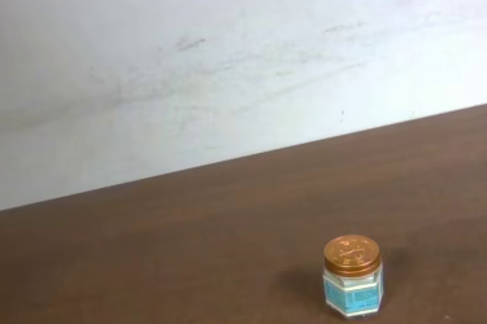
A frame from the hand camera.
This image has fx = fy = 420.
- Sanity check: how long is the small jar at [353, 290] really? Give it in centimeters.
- 6.1 cm.
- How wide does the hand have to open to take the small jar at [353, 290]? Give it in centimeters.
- 4.0 cm.
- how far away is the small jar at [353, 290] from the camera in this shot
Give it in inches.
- 11.9 in.
